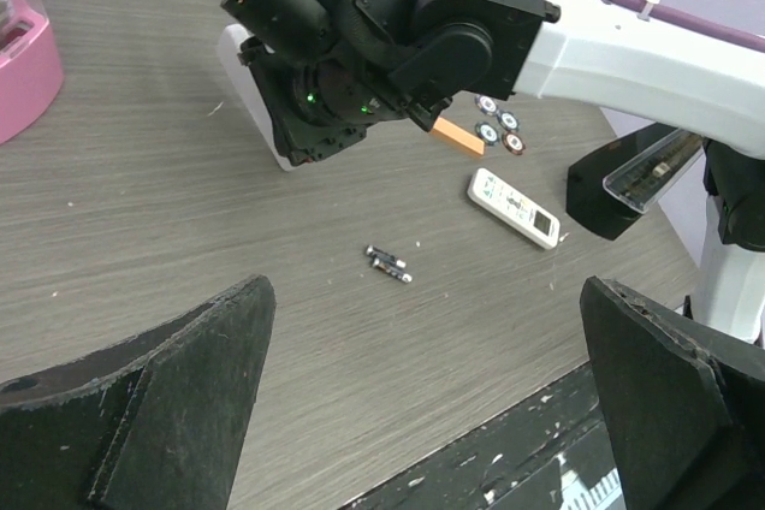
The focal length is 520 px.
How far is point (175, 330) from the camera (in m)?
0.101
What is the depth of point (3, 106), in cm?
36.8
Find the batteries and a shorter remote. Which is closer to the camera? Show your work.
Batteries: pixel (385, 266), depth ~ 51.2 cm
Shorter remote: pixel (514, 207), depth ~ 63.9 cm
Compare the depths: 51.2 < 63.9
Answer: batteries
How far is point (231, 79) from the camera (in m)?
0.527
